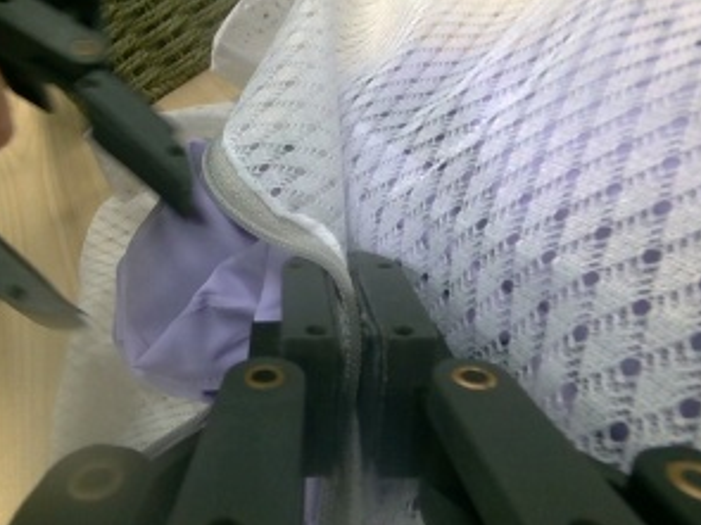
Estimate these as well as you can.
Query: Would you say point (70, 34) or point (381, 395) is farther from the camera?
Result: point (70, 34)
Query: Would you say point (324, 165) or point (79, 141) is farther from the camera?
Result: point (79, 141)
Query: Would you say point (60, 431) or point (357, 378) is farther from the camera?
Result: point (60, 431)
Query: Point (388, 286) is how far from the camera? Use centimeters. Leave out the unit.
Result: 9
